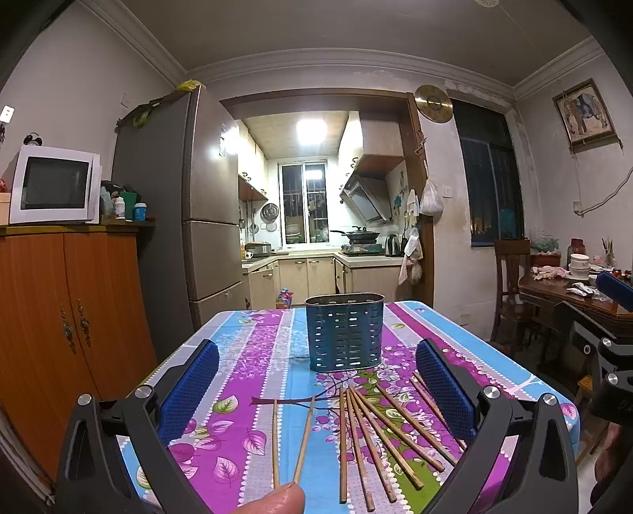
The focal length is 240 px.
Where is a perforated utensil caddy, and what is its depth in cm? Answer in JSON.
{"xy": [343, 324], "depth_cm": 43.2}
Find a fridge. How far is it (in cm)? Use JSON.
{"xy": [174, 159], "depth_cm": 89.1}
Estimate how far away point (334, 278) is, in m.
3.320
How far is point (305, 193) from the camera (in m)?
3.786
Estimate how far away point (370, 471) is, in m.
0.203
